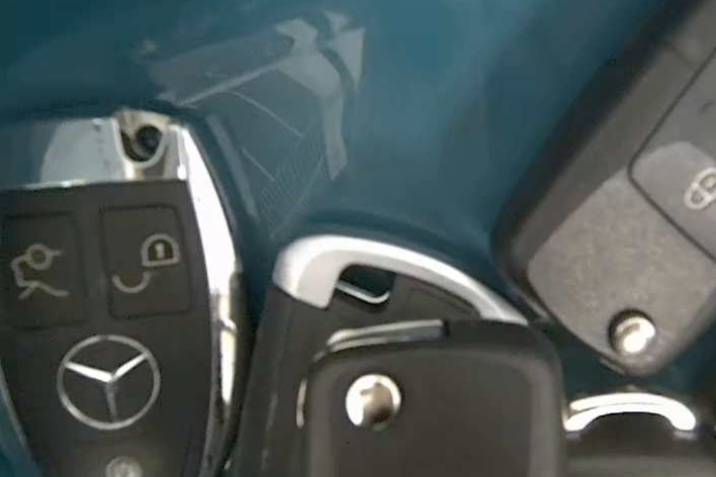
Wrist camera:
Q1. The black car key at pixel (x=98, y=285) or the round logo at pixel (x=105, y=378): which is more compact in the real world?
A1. The round logo.

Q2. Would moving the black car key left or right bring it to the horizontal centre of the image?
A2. Right.

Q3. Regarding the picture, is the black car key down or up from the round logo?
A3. Up.

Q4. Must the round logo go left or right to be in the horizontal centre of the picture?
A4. Right.

